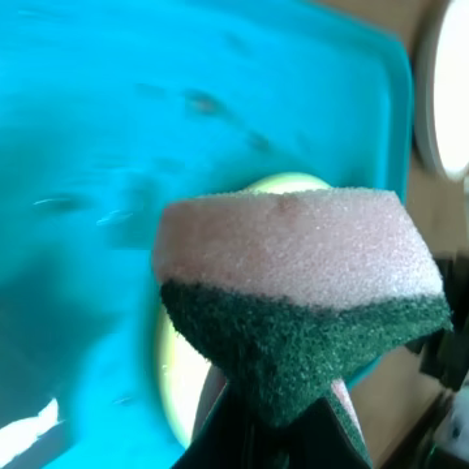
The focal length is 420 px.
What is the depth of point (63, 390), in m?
0.186
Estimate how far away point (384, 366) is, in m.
0.455
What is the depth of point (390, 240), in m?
0.081
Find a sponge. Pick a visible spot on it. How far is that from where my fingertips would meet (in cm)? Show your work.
Where the fingertips would meet: pixel (266, 386), depth ≈ 9.5 cm
Sponge: pixel (298, 278), depth ≈ 7.5 cm
Ahead = object depth - fingertip depth = 7.5 - 9.5 = -2.0 cm
Right of the fingertips ≈ 0.6 cm
Down from the fingertips ≈ -2.6 cm
Total distance = sqrt(ahead^2 + right^2 + down^2) = sqrt((-2.0)^2 + 0.6^2 + (-2.6)^2) = 3.3 cm
